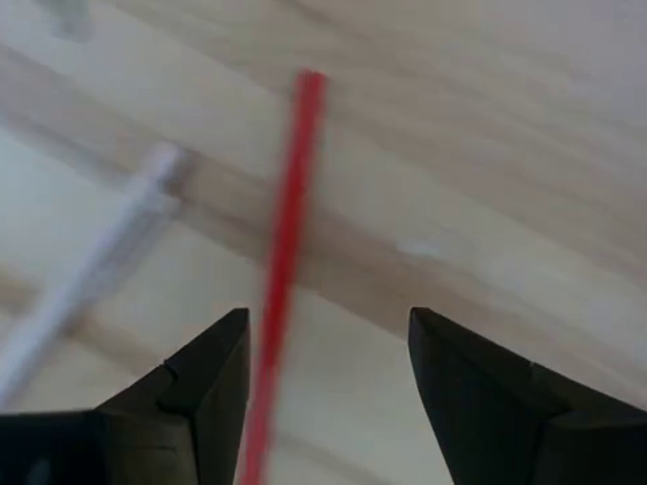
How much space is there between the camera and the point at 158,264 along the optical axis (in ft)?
0.407

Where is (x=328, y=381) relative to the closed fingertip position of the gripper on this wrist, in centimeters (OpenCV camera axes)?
(-0.1, 2.1, 2.0)

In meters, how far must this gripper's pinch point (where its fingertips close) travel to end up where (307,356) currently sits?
0.024

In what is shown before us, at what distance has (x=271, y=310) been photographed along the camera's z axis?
0.127m

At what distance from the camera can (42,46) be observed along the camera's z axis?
0.118m

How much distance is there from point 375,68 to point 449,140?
29 millimetres

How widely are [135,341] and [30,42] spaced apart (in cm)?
9.1

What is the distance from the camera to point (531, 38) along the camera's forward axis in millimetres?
126

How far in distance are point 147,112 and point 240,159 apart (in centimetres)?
3.0

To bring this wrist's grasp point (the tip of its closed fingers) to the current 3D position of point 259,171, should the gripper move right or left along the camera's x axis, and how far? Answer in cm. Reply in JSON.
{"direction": "left", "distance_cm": 2.0}

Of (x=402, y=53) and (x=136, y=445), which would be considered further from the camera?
(x=402, y=53)

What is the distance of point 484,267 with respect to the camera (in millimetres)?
130

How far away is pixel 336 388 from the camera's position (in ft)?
0.425

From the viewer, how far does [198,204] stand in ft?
0.406

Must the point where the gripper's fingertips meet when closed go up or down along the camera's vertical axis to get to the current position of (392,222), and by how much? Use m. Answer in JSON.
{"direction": "up", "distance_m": 0.026}

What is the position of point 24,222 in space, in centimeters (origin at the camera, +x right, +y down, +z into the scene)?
(-8.7, -0.6, 12.1)

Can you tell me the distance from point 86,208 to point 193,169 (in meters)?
0.033

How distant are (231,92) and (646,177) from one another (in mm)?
121

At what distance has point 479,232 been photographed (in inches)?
5.08

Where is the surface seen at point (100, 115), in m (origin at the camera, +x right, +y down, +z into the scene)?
(-0.064, -0.036, 0.120)

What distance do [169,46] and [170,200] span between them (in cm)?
4.3

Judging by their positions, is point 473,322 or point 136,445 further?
point 473,322

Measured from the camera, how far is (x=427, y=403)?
9.5 cm

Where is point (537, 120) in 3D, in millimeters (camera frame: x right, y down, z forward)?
(60, -34, 128)
